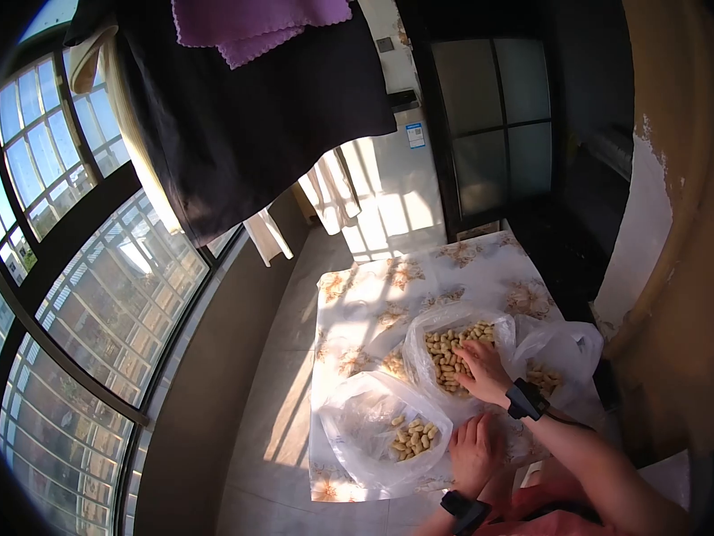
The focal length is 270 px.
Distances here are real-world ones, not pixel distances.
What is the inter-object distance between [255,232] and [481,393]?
0.953 metres

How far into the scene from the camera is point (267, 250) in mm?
1136

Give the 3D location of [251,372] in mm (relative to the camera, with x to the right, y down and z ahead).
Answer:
(-656, 644, 1516)

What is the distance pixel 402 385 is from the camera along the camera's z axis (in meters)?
0.448

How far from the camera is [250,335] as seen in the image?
1506 mm

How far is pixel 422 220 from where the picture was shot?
1.307m

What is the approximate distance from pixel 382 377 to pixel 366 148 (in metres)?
0.943

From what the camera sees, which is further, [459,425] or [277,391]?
[277,391]

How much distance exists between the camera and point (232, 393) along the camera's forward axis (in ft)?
4.299

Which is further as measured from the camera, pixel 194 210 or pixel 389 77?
pixel 389 77

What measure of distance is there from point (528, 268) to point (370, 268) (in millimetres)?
459

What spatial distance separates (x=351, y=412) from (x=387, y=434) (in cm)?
8.7

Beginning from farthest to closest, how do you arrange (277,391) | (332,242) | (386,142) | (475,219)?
(332,242)
(475,219)
(277,391)
(386,142)

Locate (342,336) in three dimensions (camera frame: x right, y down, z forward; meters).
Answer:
(-0.038, 0.172, 0.673)

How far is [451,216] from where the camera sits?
1345 millimetres

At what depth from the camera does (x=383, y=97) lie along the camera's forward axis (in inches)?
17.29

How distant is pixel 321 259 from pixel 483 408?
1.562 meters

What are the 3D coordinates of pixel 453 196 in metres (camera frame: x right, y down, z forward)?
(0.483, -0.359, 1.276)

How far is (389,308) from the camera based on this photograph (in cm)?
69.0

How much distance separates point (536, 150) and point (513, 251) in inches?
35.41

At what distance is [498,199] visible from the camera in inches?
51.76

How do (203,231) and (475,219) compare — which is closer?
(203,231)

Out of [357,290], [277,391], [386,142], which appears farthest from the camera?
[277,391]
